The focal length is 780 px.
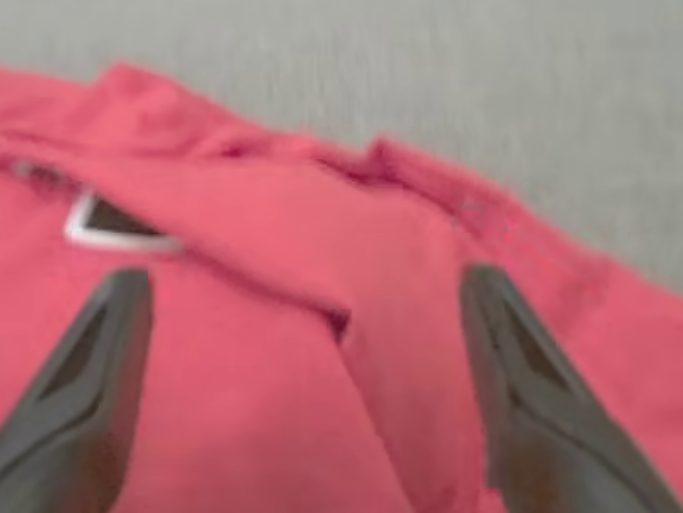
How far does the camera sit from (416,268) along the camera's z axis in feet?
0.553

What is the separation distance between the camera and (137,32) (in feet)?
0.984

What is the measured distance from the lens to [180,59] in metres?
0.282

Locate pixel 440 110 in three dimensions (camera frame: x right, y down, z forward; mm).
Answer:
(31, -46, 248)

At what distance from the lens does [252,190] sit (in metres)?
0.172

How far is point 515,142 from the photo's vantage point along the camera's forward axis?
0.773ft

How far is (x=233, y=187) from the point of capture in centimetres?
17.2

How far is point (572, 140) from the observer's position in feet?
0.768

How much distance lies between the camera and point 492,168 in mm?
228

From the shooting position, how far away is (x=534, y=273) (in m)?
0.190
